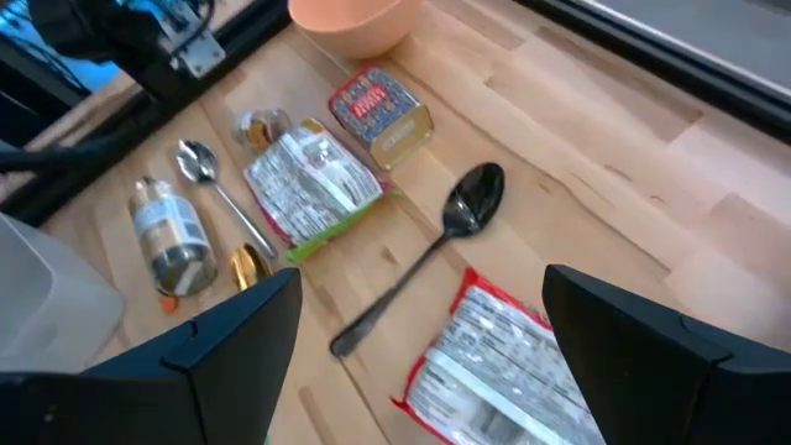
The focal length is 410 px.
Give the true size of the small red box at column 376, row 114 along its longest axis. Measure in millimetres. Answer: 93 millimetres
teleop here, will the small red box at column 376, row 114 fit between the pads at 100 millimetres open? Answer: yes
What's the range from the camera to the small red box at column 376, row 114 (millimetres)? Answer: 364 millimetres
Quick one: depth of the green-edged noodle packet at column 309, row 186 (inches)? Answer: 14.4 inches
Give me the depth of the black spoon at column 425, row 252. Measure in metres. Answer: 0.340 metres
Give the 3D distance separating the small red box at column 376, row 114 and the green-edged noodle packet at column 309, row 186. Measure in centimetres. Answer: 8.8 centimetres
